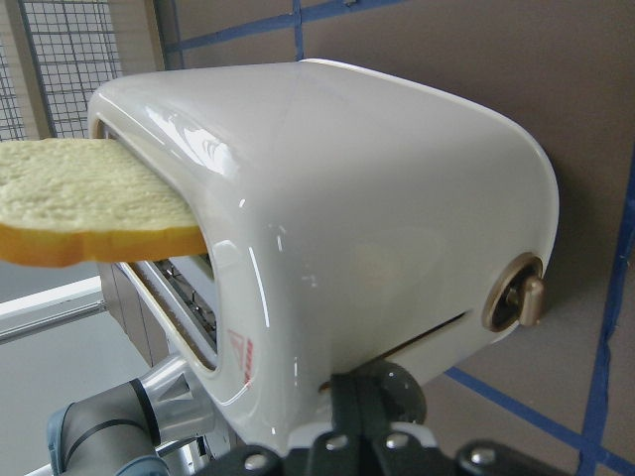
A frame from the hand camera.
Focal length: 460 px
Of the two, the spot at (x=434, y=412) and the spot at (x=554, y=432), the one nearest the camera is the spot at (x=554, y=432).
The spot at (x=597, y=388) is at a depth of 23.3 centimeters.
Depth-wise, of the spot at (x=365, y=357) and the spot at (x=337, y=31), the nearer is the spot at (x=365, y=357).
